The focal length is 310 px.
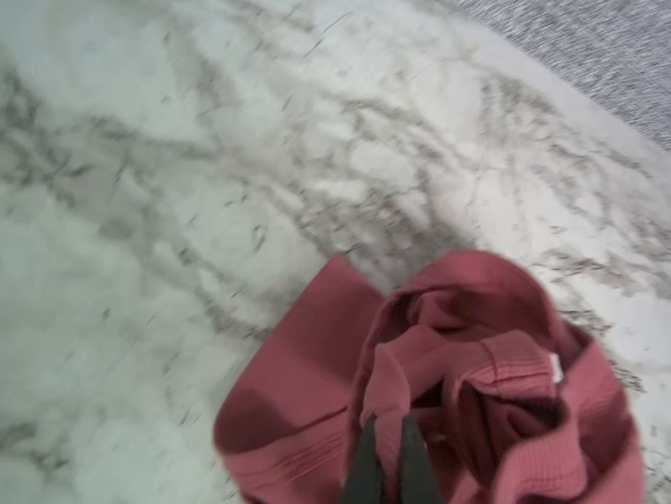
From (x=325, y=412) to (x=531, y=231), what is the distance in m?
0.226

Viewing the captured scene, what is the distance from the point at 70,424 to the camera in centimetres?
16.9

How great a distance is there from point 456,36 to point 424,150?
159 millimetres

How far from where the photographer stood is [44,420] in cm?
16.8

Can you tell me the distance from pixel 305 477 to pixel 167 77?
253 millimetres

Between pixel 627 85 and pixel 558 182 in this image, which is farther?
pixel 627 85

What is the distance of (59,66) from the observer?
227mm

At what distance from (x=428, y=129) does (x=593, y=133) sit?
230mm

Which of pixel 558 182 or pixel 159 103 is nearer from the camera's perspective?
pixel 159 103

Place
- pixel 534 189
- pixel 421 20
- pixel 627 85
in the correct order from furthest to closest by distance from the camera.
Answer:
pixel 627 85, pixel 421 20, pixel 534 189

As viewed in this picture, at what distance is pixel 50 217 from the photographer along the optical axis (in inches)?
7.77

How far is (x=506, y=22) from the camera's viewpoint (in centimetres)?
36.7

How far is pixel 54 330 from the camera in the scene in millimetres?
181

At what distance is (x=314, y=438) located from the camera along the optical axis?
0.172 m

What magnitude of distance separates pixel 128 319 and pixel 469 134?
0.960 ft

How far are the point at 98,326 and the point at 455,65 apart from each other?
352mm

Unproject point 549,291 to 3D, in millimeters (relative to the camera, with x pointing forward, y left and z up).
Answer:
(246, -187, -32)

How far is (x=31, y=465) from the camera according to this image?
162 millimetres

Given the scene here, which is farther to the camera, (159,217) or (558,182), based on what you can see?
(558,182)

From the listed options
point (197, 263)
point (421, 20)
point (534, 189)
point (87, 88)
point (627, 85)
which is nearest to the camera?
point (197, 263)

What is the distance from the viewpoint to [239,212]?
218 mm

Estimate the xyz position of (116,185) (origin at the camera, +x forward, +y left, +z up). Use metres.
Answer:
(0.209, 0.126, 0.036)

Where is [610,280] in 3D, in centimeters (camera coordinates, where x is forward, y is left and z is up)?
(26.4, -26.5, -2.5)
